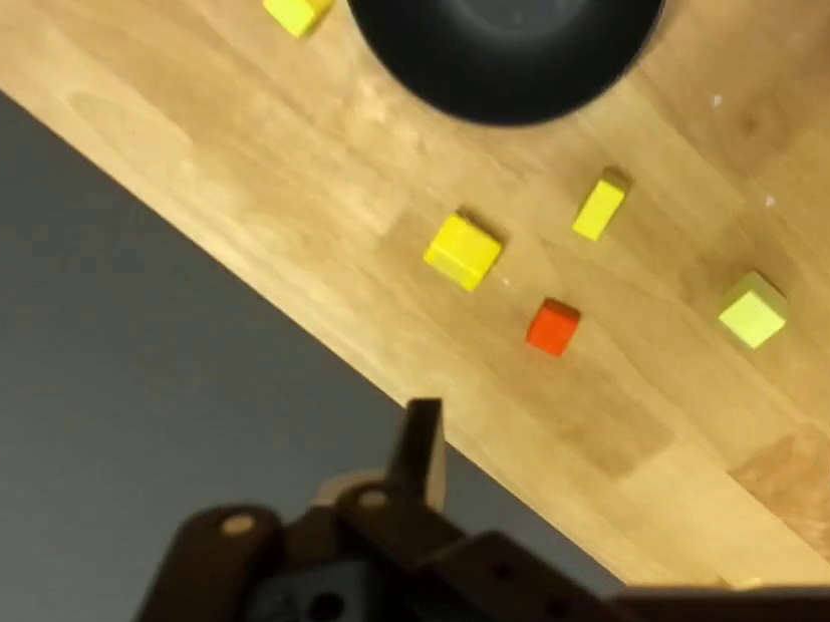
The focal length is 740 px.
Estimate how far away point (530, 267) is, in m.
0.518
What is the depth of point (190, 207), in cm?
54.3
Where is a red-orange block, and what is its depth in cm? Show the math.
Location: (556, 322)
Edge pixels: (542, 349), (564, 304)
Apparent size = sqrt((564 - 542)^2 + (349 - 304)^2) = 50 px
True size ≈ 3.6 cm
Depth = focal length * true size / apparent size = 740 * 3.6 / 50 = 53.3 cm
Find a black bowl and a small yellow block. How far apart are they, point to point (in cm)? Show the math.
Black bowl: at (507, 61), depth ≈ 44.1 cm
Small yellow block: at (752, 317), depth ≈ 47.5 cm
Offset in the image plane ≈ 21.8 cm
Depth offset = 47.5 - 44.1 = 3.4 cm
Distance = sqrt(offset in the image plane^2 + depth offset^2) = sqrt(21.8^2 + 3.4^2) = 22.1 cm
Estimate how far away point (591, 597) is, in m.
0.086
